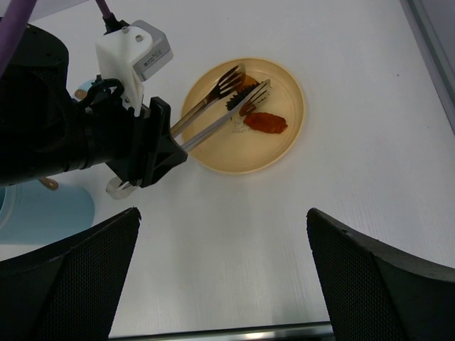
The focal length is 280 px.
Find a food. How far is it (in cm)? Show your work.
Location: (266, 122)
Opposite edges: (246, 117), (286, 127)
Apparent size = sqrt((286 - 246)^2 + (127 - 117)^2) = 41 px
Real size: about 6.5 cm
Distance = focal length * real size / apparent size = 280 * 6.5 / 41 = 44.4 cm
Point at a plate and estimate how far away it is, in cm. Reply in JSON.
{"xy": [239, 149], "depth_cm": 44.4}
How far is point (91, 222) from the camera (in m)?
0.482
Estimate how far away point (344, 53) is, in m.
0.445
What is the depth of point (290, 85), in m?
0.444
